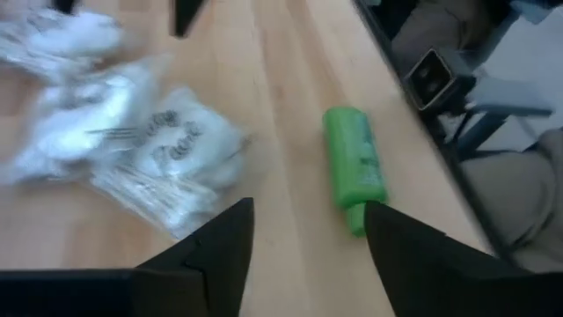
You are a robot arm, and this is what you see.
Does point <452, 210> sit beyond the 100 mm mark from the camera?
Yep.

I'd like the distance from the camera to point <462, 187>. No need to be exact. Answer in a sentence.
Along the camera's viewing axis, point <462, 187> is 236 mm out.

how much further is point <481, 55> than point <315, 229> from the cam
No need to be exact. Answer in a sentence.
The additional distance from the camera to point <481, 55>, beyond point <315, 229>, is 917 mm.

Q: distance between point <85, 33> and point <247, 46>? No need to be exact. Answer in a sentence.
The actual distance between point <85, 33> and point <247, 46> is close to 133 mm.

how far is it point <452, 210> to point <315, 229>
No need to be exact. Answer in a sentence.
The actual distance between point <452, 210> and point <315, 229> is close to 116 mm.

